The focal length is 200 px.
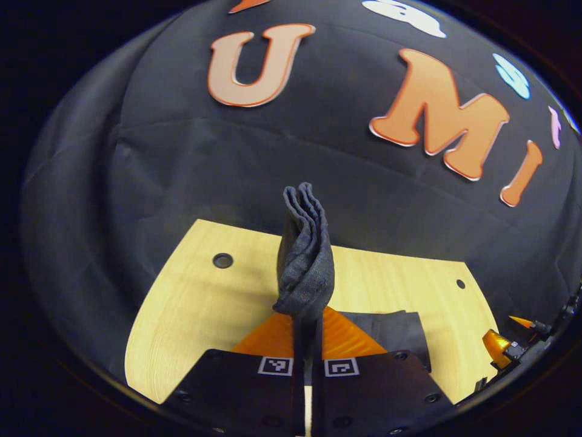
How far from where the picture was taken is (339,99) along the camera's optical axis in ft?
1.160

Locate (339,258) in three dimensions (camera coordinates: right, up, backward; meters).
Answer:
(0.155, -0.148, -0.601)

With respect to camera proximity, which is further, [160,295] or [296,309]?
[160,295]

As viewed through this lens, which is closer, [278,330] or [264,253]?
[278,330]

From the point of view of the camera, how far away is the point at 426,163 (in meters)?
0.403

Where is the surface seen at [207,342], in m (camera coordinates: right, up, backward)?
(-0.179, -0.279, -0.291)

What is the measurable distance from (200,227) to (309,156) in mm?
440

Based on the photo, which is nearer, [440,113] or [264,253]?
[440,113]

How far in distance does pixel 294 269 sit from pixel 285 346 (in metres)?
0.060

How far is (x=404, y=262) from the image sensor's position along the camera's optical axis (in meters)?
0.618

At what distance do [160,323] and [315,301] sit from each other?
0.404 meters

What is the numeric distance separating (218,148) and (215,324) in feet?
1.659

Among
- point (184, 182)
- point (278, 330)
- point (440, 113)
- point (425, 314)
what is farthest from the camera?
point (184, 182)

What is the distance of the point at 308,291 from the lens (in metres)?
0.121

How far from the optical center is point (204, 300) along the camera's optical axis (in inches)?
15.15

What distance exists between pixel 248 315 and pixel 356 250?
44.1 cm

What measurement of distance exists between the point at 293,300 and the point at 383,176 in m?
0.460

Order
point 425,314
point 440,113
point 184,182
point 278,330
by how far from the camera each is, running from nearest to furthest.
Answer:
point 278,330
point 440,113
point 425,314
point 184,182

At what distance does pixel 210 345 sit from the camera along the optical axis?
0.287 meters

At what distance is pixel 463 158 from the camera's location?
347 millimetres

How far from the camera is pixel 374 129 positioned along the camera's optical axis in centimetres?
38.0

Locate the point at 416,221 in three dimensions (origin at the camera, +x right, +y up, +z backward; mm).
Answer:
(408, -10, -541)

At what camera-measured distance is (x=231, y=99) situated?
1.272 ft
